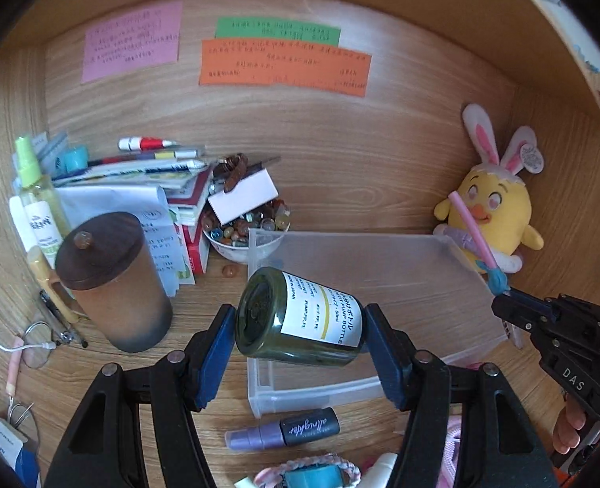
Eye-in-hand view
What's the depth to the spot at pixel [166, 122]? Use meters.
0.245
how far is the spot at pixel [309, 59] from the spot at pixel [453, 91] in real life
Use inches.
9.6
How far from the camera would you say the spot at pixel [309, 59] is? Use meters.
0.236
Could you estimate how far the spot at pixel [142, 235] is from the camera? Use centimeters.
16.2
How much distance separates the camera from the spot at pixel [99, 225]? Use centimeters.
15.7
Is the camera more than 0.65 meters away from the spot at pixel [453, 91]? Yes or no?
No.
